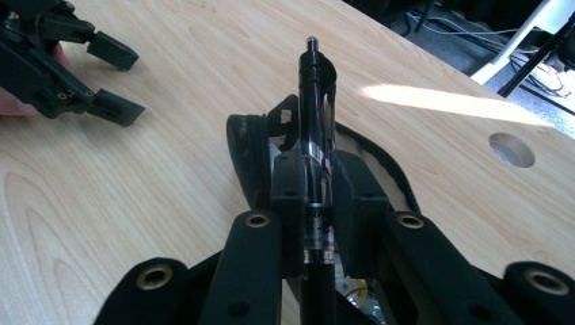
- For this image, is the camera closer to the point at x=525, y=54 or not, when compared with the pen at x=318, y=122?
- no
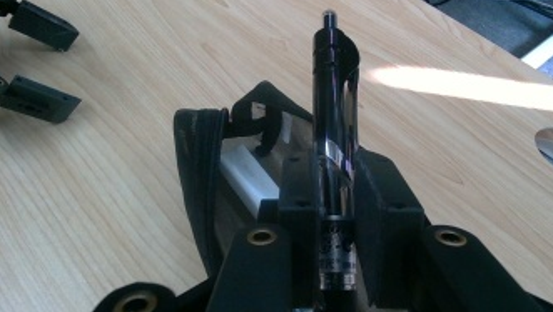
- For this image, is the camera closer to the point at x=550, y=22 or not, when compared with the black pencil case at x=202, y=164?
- no
